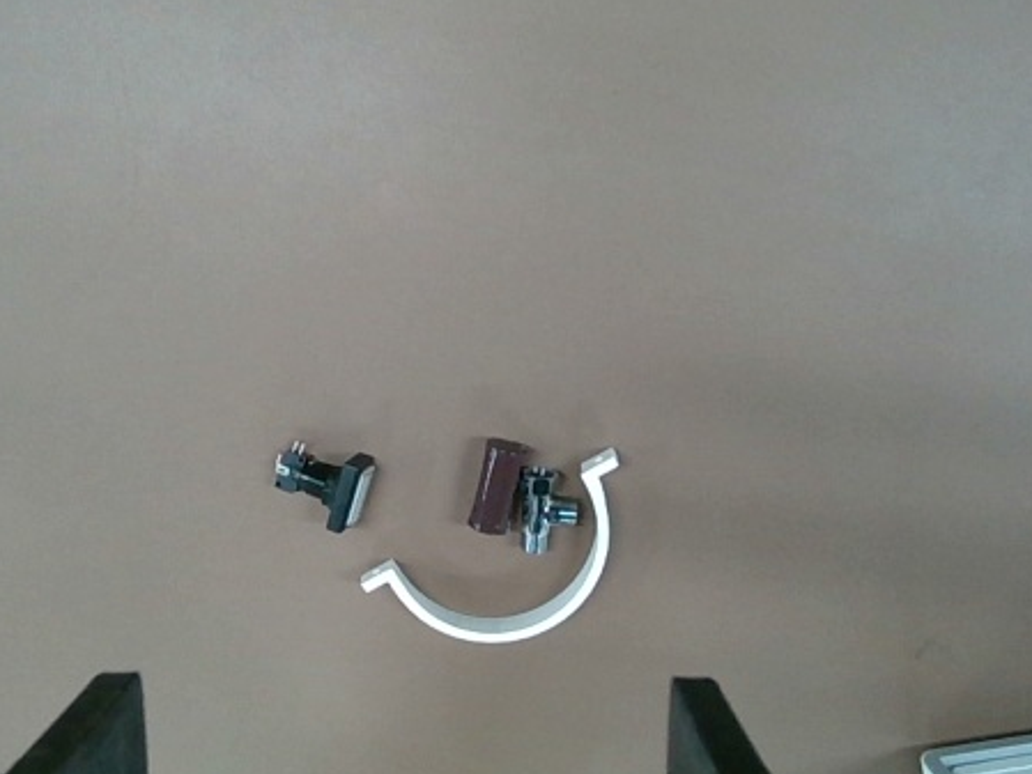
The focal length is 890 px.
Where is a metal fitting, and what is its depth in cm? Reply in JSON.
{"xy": [541, 506], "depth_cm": 60.9}
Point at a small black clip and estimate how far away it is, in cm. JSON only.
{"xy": [329, 483], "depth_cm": 61.1}
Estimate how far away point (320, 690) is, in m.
0.666
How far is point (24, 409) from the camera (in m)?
0.630
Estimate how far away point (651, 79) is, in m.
0.564
